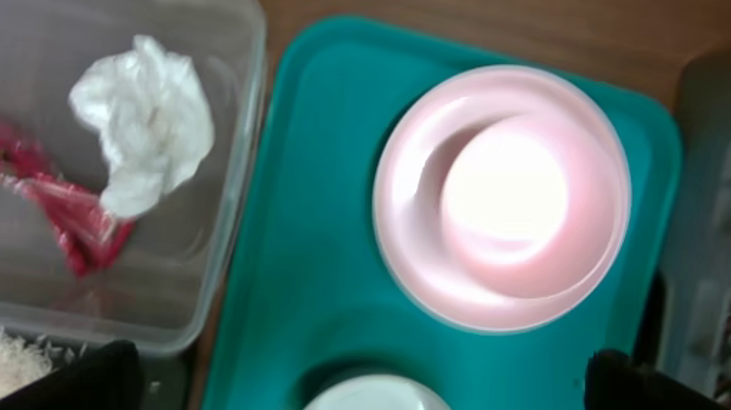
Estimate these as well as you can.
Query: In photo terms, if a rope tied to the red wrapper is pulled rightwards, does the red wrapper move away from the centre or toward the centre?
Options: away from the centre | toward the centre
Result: toward the centre
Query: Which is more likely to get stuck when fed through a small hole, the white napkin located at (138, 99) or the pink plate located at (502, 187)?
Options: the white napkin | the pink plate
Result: the pink plate
